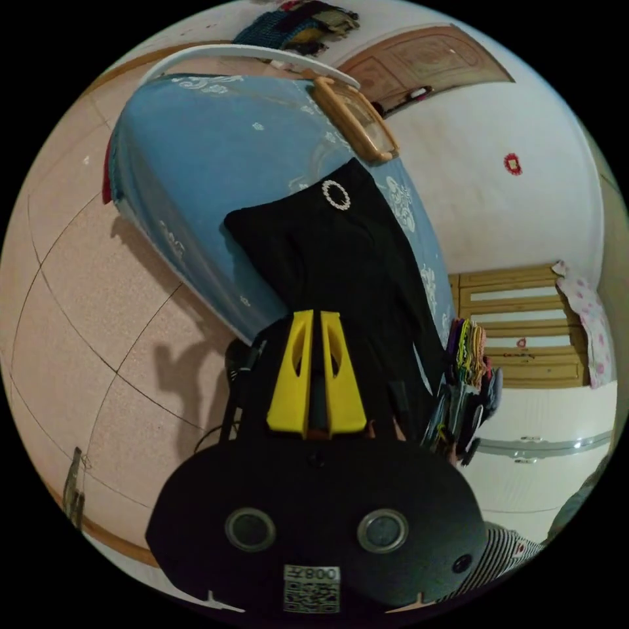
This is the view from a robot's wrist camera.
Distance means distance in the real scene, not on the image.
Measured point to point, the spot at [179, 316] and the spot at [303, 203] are 622 millimetres apart.
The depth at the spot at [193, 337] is 632 millimetres.
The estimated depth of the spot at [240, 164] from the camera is 219 millimetres.
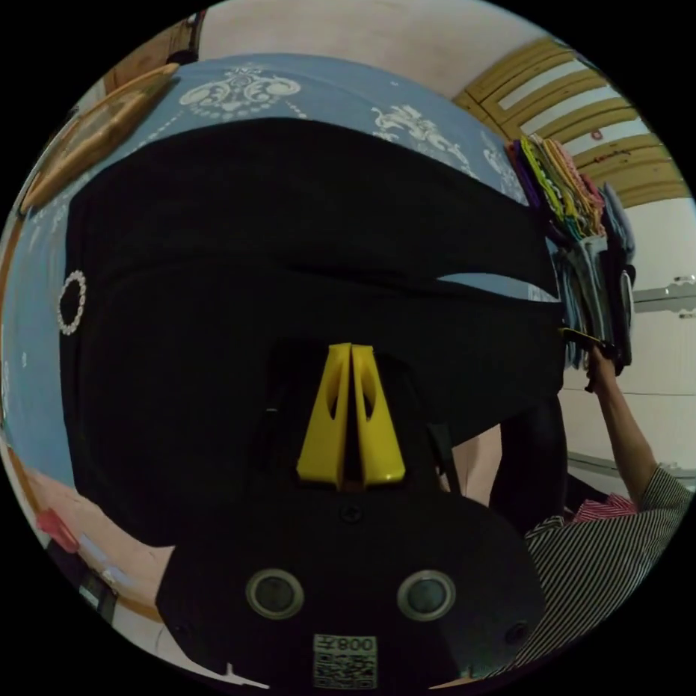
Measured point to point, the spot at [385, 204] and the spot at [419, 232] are 62 millimetres apart.
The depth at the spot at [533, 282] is 392 millimetres.
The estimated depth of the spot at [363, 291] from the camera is 215 millimetres.
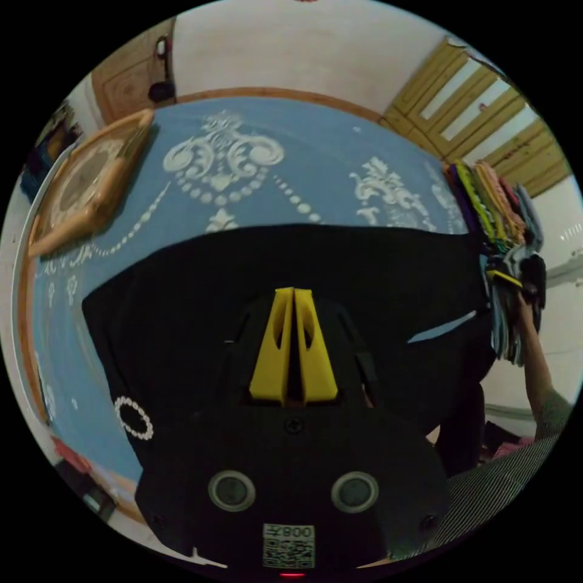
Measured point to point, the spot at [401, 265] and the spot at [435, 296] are 129 millimetres apart.
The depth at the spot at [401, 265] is 290 millimetres.
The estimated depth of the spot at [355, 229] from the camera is 261 millimetres.
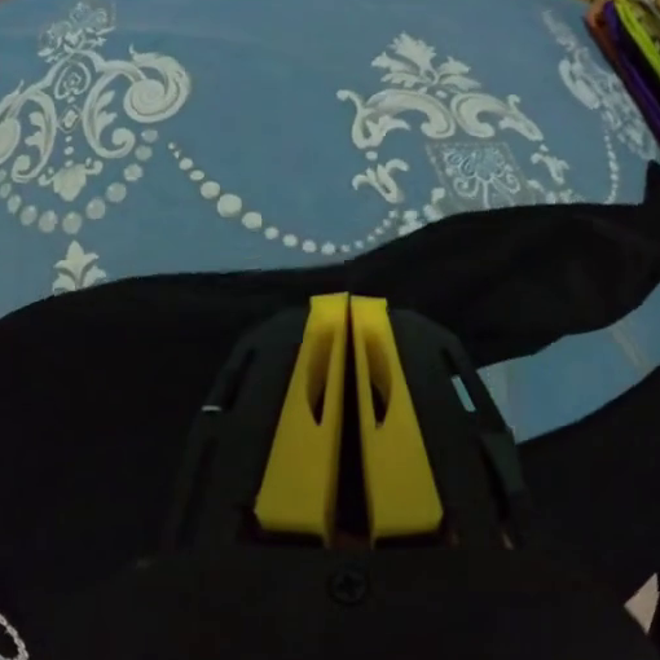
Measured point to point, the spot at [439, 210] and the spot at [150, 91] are 306 millimetres apart.
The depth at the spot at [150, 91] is 285 millimetres.
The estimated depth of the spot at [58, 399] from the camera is 216 millimetres.
